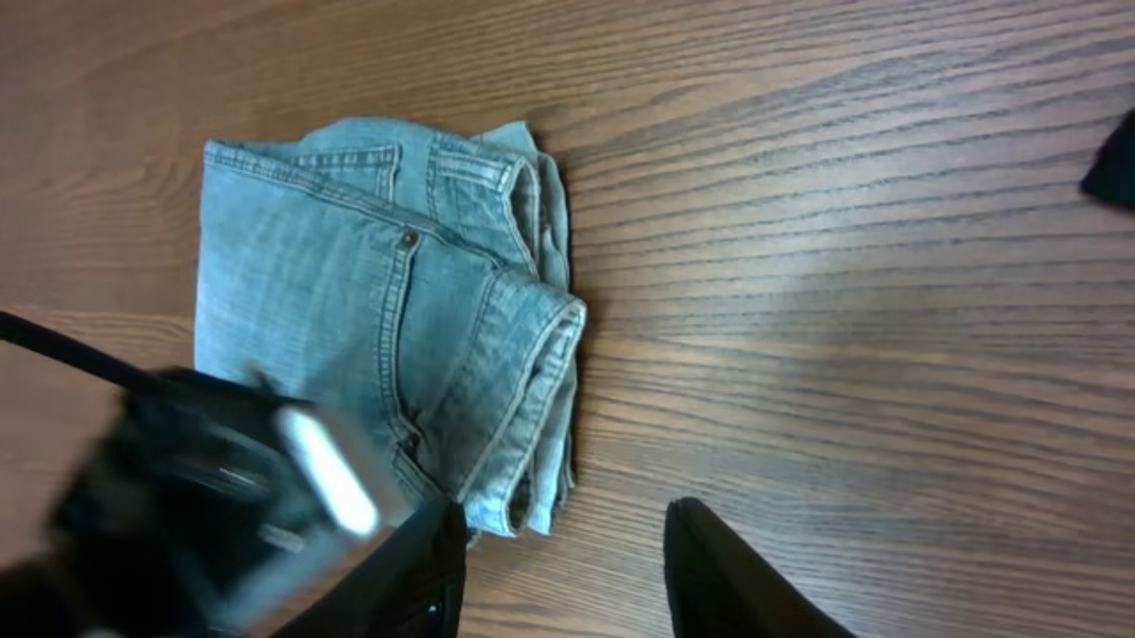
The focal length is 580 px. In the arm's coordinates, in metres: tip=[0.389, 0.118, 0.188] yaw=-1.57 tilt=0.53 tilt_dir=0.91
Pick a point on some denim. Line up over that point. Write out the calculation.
Denim: pixel (383, 275)
Going straight down, the gripper lands at: (737, 348)
Error right in the picture: about -0.173 m
Error up in the picture: about 0.032 m
Picture right, in the arm's axes = (cos(yaw), sin(yaw)) = (cos(-1.57), sin(-1.57)) = (0.001, -1.000)
Picture up, in the arm's axes = (-sin(yaw), cos(yaw)) = (1.000, 0.001)
Move = error right * picture right + error up * picture up = -0.173 * (0.001, -1.000) + 0.032 * (1.000, 0.001) = (0.032, 0.173) m
Goal = tip + move = (0.389, 0.118) + (0.032, 0.173) = (0.421, 0.291) m
Length of the move = sqrt(0.032^2 + 0.173^2) = 0.176 m
Lined up before moving (within 0.02 m)? 0.176 >= 0.02, so no
